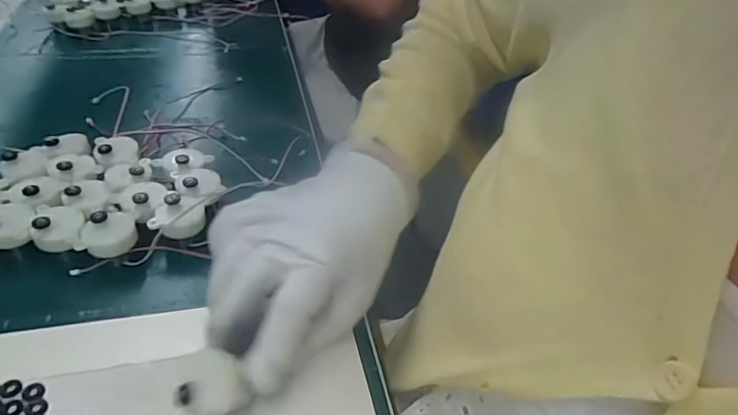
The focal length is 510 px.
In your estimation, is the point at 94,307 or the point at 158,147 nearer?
the point at 94,307

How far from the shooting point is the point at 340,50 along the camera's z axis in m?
0.872

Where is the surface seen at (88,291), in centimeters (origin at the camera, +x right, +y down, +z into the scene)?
(-17.6, 5.3, 31.3)

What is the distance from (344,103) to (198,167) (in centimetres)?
55.9

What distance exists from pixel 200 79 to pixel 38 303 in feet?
1.021

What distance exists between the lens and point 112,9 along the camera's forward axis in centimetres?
62.8

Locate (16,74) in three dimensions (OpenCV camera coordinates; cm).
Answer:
(-35.6, -13.4, 51.0)

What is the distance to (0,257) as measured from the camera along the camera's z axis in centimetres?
32.5

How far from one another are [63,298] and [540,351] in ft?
0.917

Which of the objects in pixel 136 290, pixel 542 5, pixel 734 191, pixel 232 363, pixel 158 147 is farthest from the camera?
pixel 158 147

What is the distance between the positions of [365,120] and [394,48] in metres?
0.082

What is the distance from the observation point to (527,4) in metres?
0.294

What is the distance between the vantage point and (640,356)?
175 mm

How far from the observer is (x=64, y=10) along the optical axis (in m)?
0.597

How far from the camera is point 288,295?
0.851ft

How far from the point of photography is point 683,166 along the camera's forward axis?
0.562 ft

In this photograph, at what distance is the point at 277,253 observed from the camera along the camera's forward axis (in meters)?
0.266

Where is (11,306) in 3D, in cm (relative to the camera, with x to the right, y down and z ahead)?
(-21.8, 6.1, 30.4)

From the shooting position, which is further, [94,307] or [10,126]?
[10,126]

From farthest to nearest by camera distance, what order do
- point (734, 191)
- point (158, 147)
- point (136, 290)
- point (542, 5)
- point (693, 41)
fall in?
point (158, 147)
point (136, 290)
point (542, 5)
point (693, 41)
point (734, 191)

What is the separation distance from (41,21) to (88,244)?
44.7cm

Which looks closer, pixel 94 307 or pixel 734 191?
pixel 734 191

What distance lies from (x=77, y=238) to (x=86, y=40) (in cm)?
38.4
